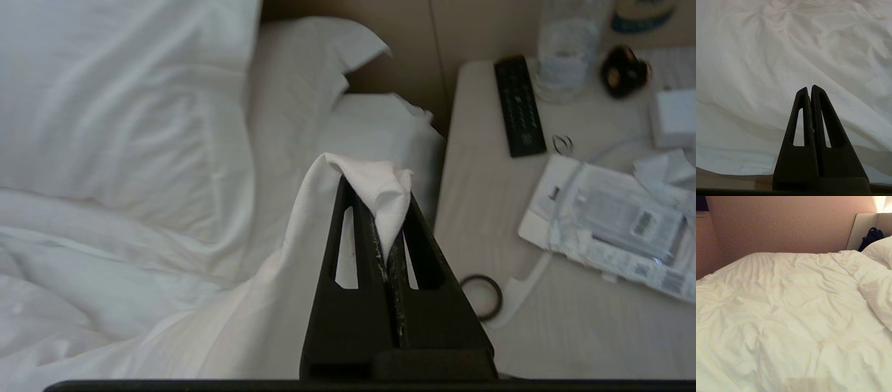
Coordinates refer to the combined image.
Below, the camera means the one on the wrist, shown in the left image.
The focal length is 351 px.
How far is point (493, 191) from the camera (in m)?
0.50
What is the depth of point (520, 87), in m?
0.56
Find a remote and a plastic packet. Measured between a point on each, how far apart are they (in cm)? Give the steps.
Remote: at (519, 105), depth ~ 54.1 cm
Plastic packet: at (613, 217), depth ~ 42.3 cm
Offset in the image plane ~ 17.8 cm
Depth offset = 54.1 - 42.3 = 11.8 cm
Total distance = sqrt(offset in the image plane**2 + depth offset**2) = sqrt(17.8**2 + 11.8**2) = 21.4 cm
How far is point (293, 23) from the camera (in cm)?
52.8
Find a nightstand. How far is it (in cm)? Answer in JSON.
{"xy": [488, 217], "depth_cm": 49.0}
